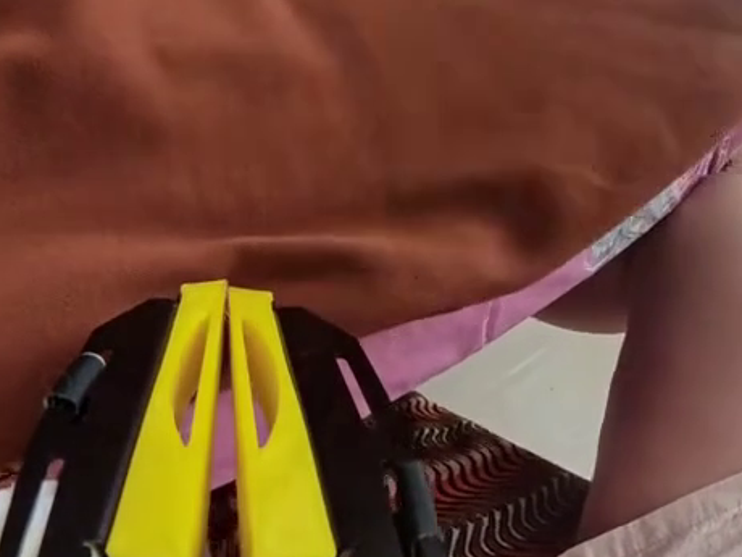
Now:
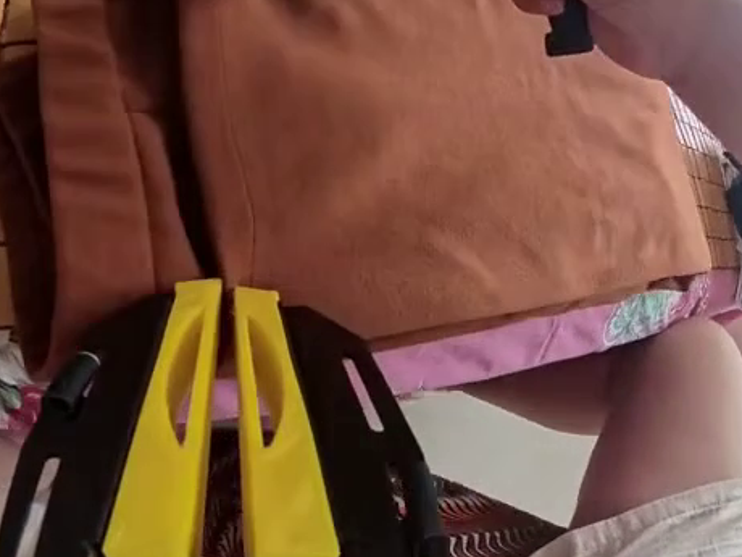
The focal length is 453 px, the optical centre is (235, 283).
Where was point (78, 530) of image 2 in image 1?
on the gripper
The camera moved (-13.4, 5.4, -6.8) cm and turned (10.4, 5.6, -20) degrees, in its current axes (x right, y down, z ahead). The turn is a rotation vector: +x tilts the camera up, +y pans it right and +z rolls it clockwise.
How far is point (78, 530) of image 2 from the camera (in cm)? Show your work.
Match in image 1: it moves with the camera, so can't triangulate
Depth by eye ≈ 6.2 cm
